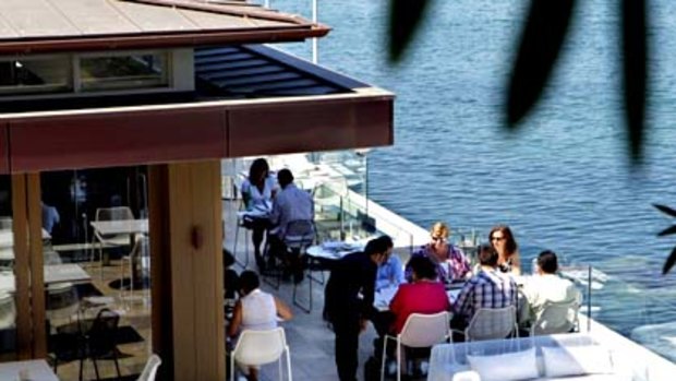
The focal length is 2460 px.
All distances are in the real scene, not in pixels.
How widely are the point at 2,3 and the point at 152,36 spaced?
4.04ft

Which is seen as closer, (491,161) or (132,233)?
(491,161)

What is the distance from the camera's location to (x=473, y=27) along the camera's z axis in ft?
4.04

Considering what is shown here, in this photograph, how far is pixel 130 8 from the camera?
14439 mm

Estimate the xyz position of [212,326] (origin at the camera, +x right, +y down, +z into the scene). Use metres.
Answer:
(-0.72, 0.78, 14.08)

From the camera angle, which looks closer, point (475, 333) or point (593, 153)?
point (593, 153)

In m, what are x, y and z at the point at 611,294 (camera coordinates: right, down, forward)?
(1.63, 0.62, 14.73)

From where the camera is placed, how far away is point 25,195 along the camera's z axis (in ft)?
43.9

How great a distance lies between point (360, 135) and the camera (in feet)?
45.3

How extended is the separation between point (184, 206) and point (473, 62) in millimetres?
12544

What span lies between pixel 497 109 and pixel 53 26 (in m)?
12.5

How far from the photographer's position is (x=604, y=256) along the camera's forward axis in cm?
239

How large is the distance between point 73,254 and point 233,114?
1409 millimetres

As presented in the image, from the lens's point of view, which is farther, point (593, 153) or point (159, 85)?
point (159, 85)

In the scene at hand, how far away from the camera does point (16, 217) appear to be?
13.4m

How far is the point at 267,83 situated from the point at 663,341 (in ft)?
9.22

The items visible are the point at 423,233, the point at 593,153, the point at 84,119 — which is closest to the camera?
the point at 593,153

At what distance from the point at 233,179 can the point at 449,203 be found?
789 inches

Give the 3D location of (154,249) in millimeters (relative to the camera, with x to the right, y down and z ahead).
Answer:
(-1060, 340, 14204)

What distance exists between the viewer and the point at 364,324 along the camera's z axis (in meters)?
14.7

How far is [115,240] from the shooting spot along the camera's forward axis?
1423 cm

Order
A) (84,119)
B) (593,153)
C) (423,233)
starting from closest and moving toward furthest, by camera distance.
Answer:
(593,153) → (84,119) → (423,233)

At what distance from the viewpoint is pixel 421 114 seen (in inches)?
61.1
